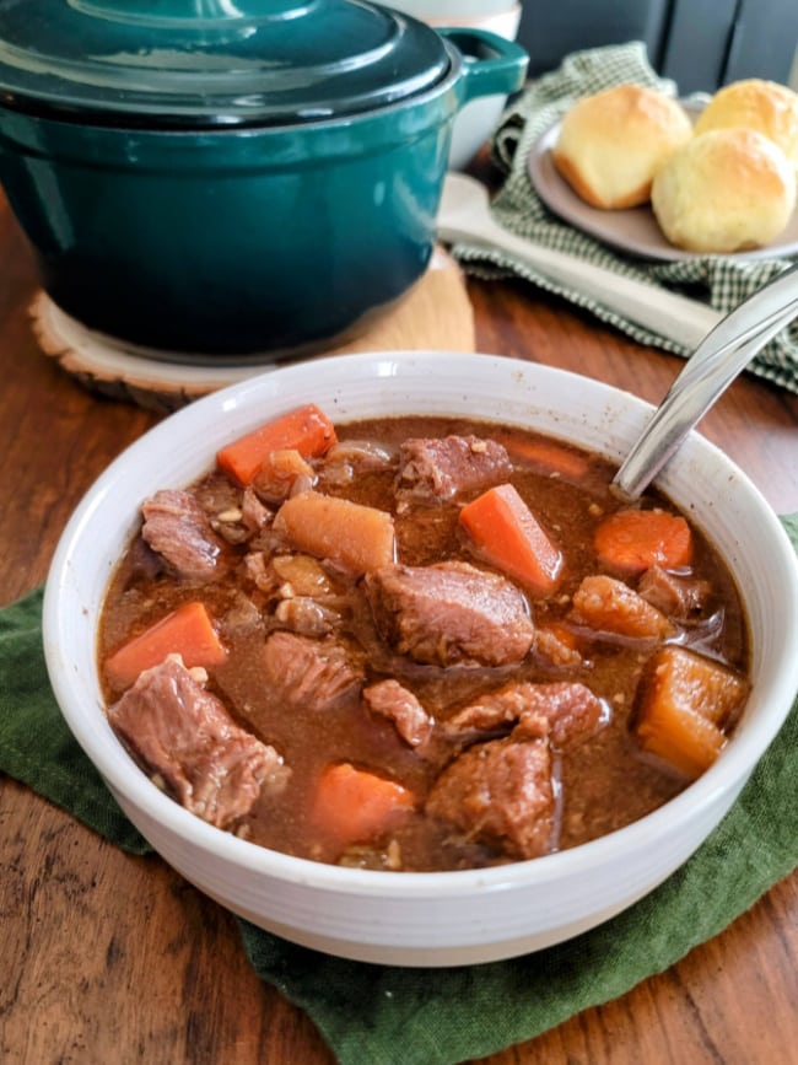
Say the depth of the dinner roll at (619, 144).
roughly 729 millimeters

Say the depth of the golden brown bread roll at (724, 192).
roughly 686 millimeters

Say the depth of the spot at (544, 745).
roughly 444 millimeters

Say the depth of the spot at (32, 426).
roughly 637 millimeters

Say the depth of the spot at (464, 747).
roughly 451 millimeters

Say the depth of the spot at (364, 246).
roughly 605 millimeters

If I drew a straight line from the dinner roll at (619, 144) to the golden brown bread roll at (724, 192), how long would it be?
roughly 67 millimeters

How far off is the spot at (32, 426) from the spot at (464, 747)?
roughly 275 millimeters

